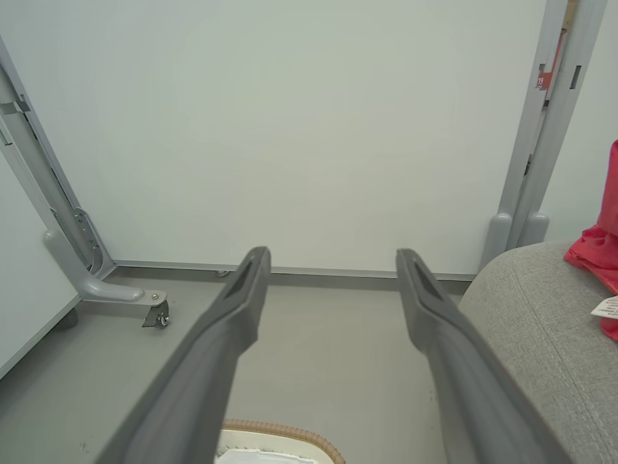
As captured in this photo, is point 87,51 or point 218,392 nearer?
point 218,392

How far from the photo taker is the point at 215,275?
921 millimetres

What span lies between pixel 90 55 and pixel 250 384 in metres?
0.70

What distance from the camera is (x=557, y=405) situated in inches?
9.12

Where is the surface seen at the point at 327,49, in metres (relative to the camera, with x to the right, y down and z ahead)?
(0.032, -0.305, 0.525)

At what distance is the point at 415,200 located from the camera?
0.64 m

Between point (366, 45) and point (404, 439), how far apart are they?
2.132 ft

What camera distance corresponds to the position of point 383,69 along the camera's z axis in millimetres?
526

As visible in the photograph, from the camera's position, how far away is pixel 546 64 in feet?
1.57

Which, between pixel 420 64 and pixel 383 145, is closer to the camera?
pixel 420 64

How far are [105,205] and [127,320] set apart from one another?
291 mm

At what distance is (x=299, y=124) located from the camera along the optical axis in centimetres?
60.0

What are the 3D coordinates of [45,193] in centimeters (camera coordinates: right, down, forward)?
(-59.6, -8.6, 71.9)

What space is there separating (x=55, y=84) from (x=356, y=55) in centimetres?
60.3

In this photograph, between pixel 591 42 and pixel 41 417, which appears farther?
pixel 41 417

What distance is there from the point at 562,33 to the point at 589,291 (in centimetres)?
42.3

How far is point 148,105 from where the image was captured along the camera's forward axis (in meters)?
0.63

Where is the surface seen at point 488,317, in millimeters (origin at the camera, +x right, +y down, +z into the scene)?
(200, 95, 343)

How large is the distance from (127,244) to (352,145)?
2.116 ft

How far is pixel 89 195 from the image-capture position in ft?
2.56

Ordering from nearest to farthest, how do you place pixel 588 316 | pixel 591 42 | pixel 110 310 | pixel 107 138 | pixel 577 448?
pixel 577 448 < pixel 588 316 < pixel 591 42 < pixel 107 138 < pixel 110 310

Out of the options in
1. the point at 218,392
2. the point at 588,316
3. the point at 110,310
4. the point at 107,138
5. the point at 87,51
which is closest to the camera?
the point at 218,392

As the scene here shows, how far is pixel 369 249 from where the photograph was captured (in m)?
0.72
